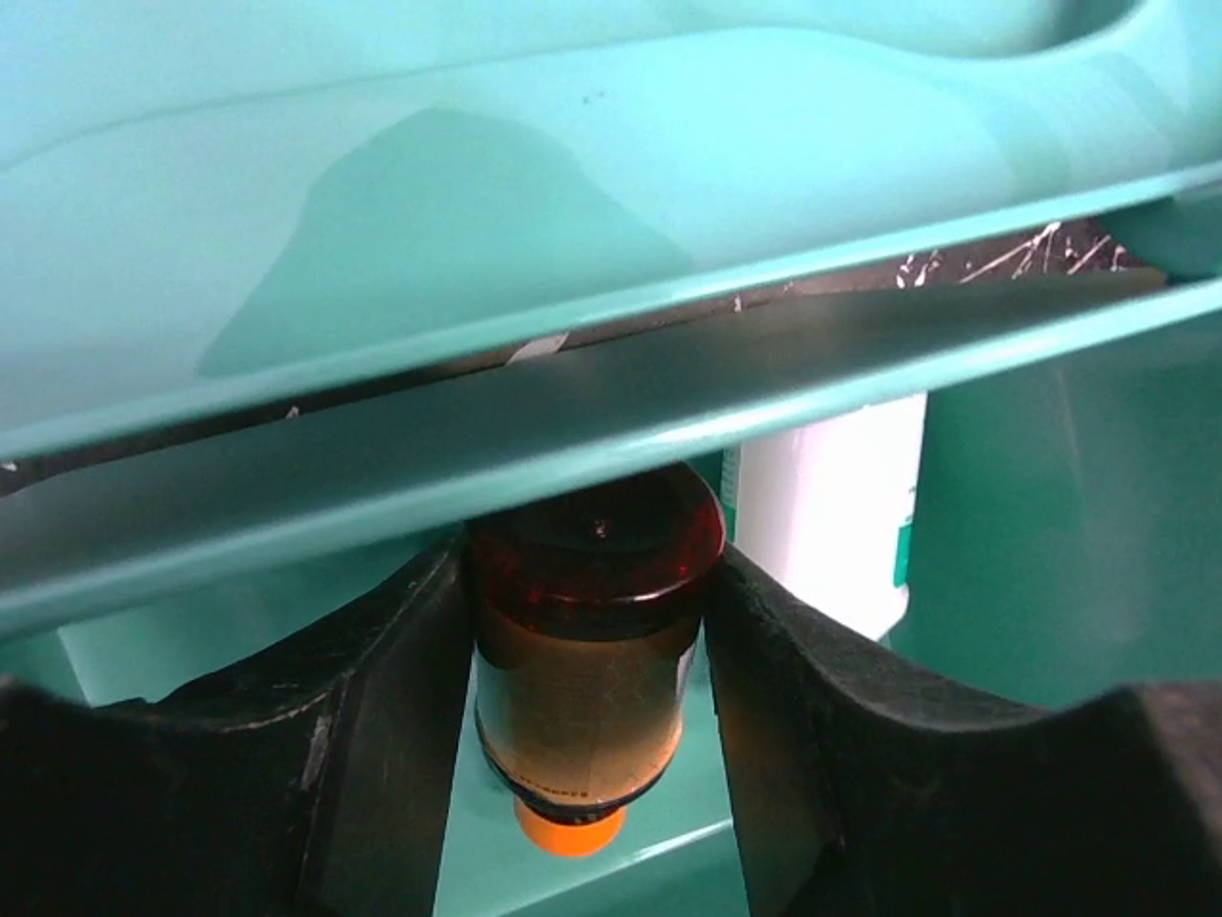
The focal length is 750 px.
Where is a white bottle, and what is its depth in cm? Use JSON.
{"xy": [821, 495], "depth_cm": 15.5}
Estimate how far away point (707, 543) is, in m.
0.13
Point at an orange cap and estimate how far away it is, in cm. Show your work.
Pixel: (558, 839)
Edge pixels: (520, 826), (617, 833)
Apparent size = √((617 - 520)² + (833 - 826)²) = 97 px
Real size ≈ 2.1 cm
Depth = focal length × real size / apparent size = 750 × 2.1 / 97 = 16.2 cm
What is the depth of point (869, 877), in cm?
6.5
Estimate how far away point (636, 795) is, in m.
0.15
